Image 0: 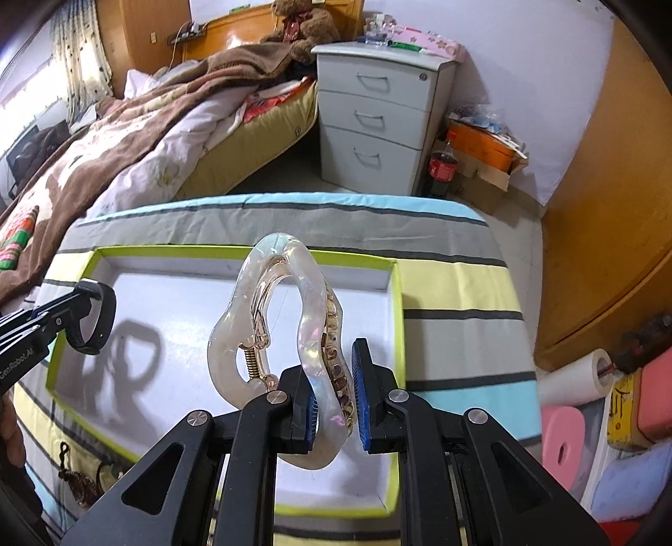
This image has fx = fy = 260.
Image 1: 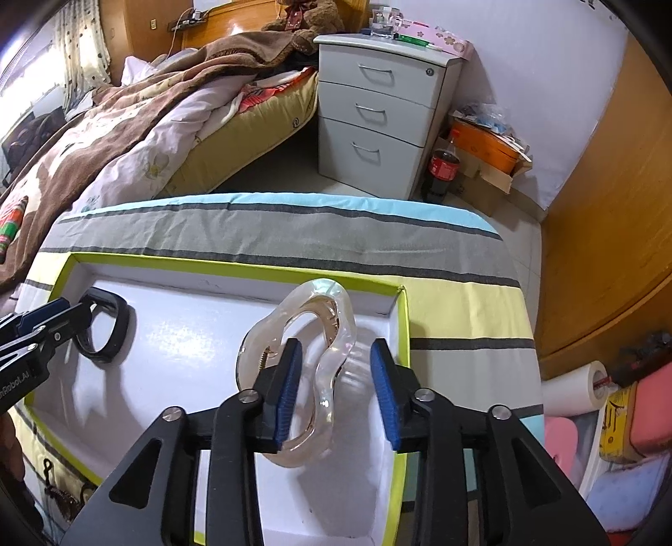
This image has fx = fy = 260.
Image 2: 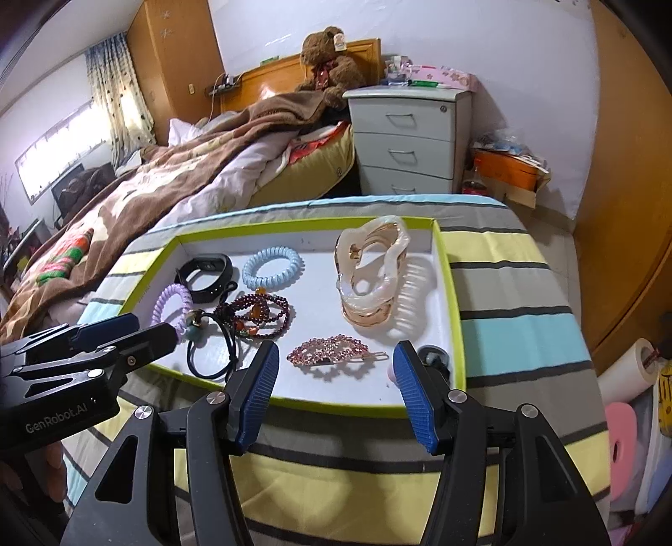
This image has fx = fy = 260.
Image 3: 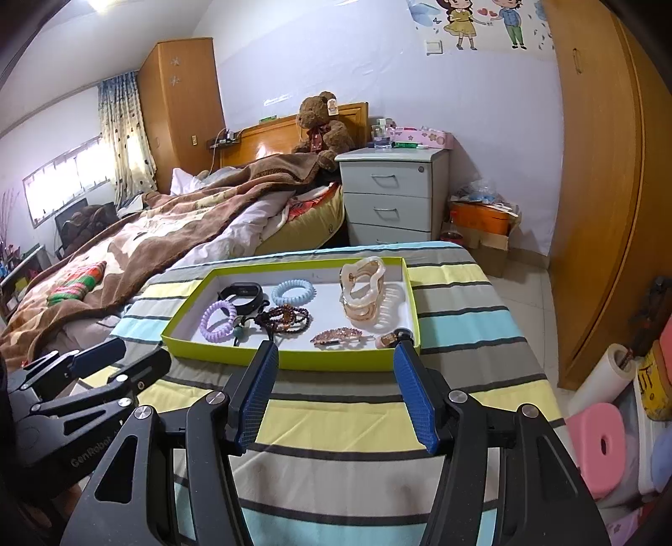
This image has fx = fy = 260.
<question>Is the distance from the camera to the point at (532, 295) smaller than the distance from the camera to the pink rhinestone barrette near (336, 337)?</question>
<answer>No.</answer>
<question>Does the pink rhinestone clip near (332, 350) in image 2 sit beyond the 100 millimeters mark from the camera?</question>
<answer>Yes.</answer>
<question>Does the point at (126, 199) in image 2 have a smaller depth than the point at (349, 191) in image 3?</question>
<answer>Yes.</answer>
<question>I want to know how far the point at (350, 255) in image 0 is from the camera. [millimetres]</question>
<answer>Roughly 163 millimeters.</answer>
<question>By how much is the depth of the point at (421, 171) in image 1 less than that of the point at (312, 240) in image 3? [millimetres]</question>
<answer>208 millimeters.</answer>
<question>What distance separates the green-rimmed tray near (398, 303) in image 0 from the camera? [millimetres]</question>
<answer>Roughly 146 millimeters.</answer>
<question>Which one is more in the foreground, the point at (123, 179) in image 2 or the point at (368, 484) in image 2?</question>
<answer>The point at (368, 484) in image 2.</answer>
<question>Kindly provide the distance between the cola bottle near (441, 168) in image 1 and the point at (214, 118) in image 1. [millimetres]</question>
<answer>Roughly 723 millimeters.</answer>
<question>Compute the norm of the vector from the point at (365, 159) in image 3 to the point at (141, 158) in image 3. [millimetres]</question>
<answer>Roughly 2418 millimeters.</answer>
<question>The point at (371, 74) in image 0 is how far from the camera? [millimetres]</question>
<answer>Roughly 570 millimeters.</answer>
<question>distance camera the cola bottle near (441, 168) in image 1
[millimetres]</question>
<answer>Roughly 773 millimeters.</answer>
